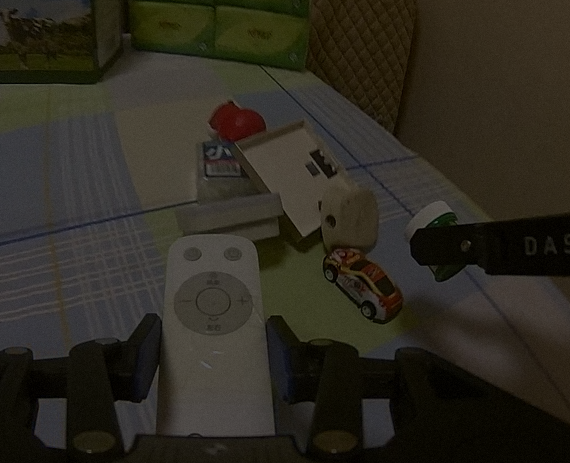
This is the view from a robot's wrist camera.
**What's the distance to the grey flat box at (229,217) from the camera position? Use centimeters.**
roughly 25.0 centimeters

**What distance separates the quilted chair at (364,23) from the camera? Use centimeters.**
roughly 76.5 centimeters

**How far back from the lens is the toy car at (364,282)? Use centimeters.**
roughly 27.2 centimeters

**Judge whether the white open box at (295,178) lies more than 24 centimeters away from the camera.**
yes

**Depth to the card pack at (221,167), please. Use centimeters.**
roughly 32.0 centimeters

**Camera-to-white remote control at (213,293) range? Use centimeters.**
roughly 15.8 centimeters

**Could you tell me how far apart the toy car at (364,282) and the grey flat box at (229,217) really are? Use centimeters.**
roughly 10.0 centimeters

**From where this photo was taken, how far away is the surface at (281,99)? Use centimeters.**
roughly 49.1 centimeters

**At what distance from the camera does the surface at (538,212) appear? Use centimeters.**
roughly 75.7 centimeters

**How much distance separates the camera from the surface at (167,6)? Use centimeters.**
roughly 50.3 centimeters

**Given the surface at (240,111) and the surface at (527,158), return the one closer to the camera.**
the surface at (240,111)

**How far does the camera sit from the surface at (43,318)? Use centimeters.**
roughly 22.3 centimeters

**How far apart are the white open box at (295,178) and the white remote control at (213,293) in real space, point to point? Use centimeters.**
roughly 18.3 centimeters

